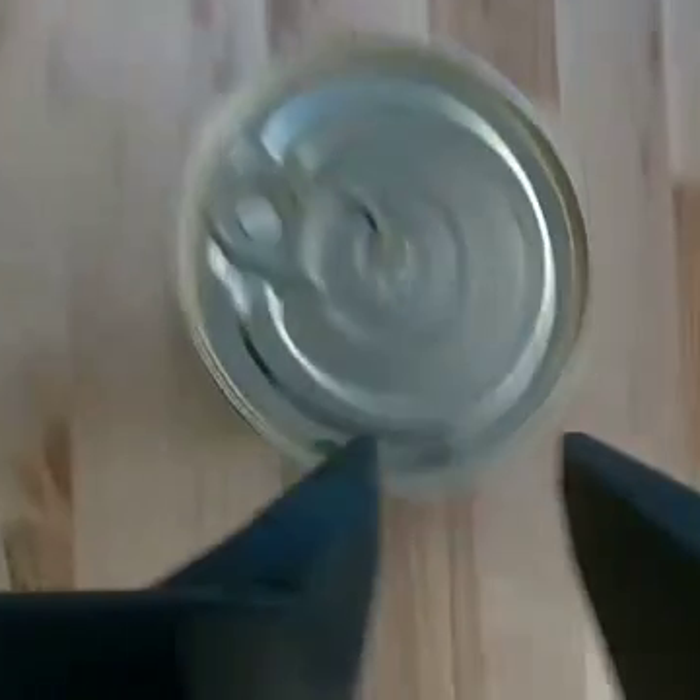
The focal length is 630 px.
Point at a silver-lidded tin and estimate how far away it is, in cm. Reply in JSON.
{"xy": [384, 263], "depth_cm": 16.5}
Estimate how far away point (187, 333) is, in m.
0.14
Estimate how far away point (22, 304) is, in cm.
13.1
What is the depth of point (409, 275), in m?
0.17
